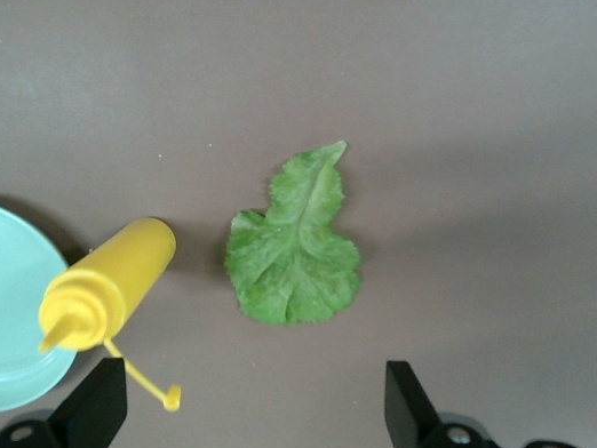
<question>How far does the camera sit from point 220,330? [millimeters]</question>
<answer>About 410 mm from the camera.</answer>
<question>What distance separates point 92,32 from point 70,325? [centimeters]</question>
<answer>My estimate is 23.3 cm.</answer>
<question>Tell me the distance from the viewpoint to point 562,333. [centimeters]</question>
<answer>That's 42.5 cm.</answer>
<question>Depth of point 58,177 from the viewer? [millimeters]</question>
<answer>The depth is 366 mm.</answer>
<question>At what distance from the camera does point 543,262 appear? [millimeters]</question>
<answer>405 mm.</answer>
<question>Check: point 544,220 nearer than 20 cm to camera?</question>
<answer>Nope</answer>
